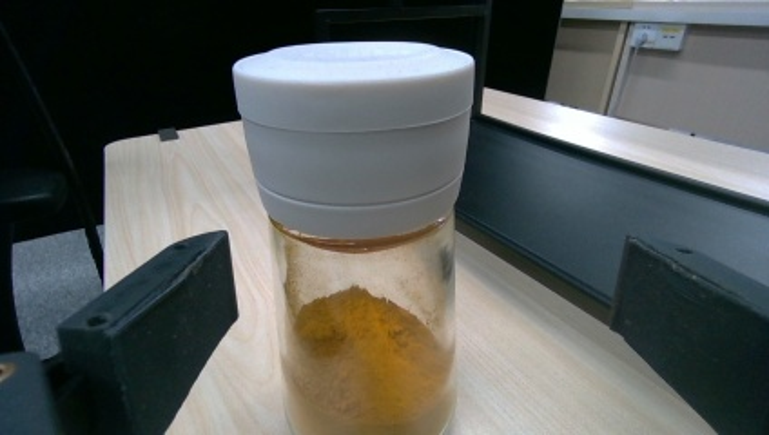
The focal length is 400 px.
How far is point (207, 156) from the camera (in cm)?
45.3
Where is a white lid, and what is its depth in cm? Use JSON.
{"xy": [354, 107], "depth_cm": 8.4}
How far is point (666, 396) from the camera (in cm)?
18.5
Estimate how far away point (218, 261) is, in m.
0.09
